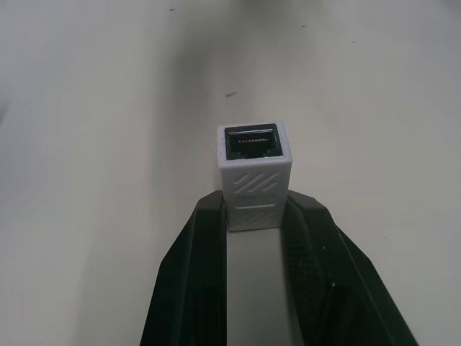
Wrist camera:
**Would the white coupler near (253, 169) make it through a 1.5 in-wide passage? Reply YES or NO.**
YES

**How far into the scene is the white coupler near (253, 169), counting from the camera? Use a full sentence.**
From the lens, the white coupler near (253, 169) is about 8.0 cm away.

